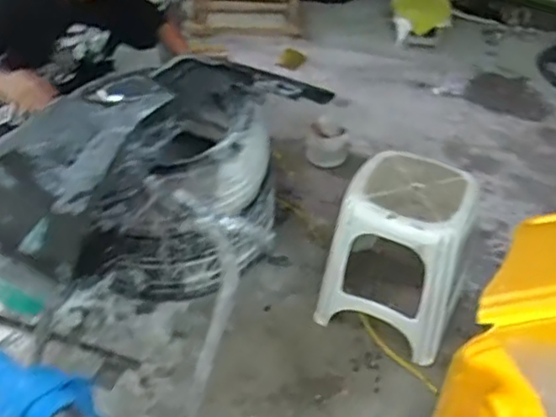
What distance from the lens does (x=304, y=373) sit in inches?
72.34

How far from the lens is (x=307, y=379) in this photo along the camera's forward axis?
1834 millimetres

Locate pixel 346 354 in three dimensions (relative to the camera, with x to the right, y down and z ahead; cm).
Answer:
(19.9, 42.1, 186.6)

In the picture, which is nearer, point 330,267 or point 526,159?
point 330,267

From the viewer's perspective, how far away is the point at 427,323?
1741 mm

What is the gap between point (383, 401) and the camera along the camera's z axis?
1778mm

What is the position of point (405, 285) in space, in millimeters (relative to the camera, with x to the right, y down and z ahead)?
(407, 245, 2062)

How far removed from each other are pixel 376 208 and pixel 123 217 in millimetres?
752

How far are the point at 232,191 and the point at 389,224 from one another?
1.517ft

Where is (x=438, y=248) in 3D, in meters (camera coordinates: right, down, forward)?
(0.393, 0.098, 1.582)

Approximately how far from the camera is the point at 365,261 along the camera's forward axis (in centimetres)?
212.3

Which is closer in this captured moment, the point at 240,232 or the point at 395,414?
the point at 240,232

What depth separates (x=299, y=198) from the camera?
2.29 metres

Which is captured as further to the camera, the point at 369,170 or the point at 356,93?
the point at 356,93

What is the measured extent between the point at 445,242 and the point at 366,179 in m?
0.27

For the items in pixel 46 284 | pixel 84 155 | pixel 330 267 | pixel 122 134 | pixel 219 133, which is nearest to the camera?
pixel 46 284

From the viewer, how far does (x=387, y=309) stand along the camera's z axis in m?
1.77

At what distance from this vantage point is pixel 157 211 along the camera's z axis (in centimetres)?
116.4

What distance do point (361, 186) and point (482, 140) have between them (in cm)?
126.1

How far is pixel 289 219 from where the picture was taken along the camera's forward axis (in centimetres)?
230.8

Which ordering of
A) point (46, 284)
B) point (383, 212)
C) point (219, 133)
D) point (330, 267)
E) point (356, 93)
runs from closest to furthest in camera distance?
1. point (46, 284)
2. point (383, 212)
3. point (330, 267)
4. point (219, 133)
5. point (356, 93)

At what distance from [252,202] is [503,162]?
1.19 metres

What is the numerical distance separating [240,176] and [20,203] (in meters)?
0.88
